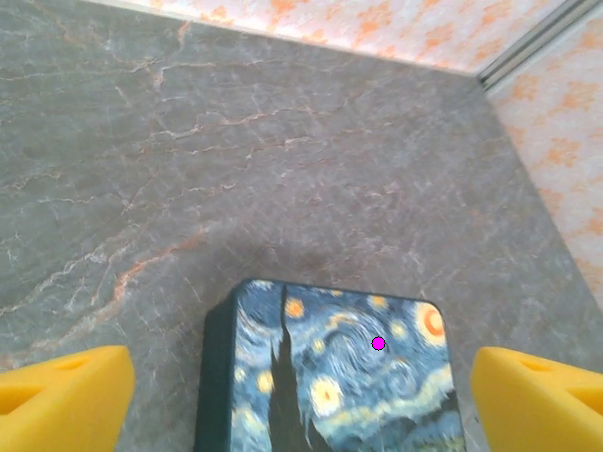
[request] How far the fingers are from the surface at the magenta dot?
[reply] The gap from the gripper tips to the surface at the magenta dot is around 175 millimeters.
